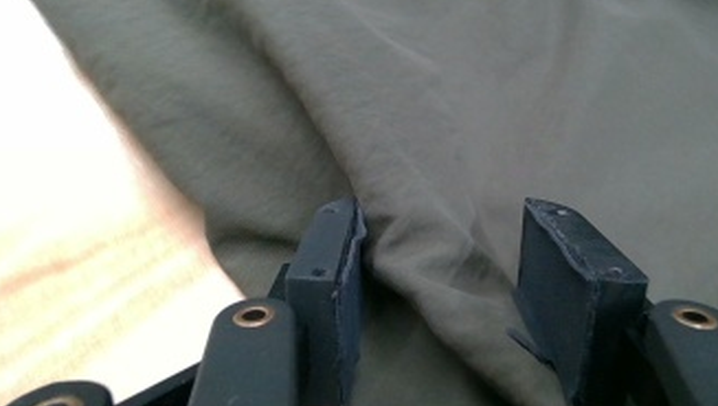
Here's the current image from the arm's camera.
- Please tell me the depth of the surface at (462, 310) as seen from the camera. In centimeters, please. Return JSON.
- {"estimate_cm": 9.1}
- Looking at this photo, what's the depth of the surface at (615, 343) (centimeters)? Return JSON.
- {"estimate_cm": 6.9}
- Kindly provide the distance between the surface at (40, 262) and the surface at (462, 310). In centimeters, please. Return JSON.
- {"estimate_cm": 9.9}
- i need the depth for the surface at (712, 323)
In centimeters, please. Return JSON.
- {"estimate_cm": 6.2}
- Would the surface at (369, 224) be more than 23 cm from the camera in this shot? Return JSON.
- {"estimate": false}
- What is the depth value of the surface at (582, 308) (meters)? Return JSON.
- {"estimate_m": 0.070}
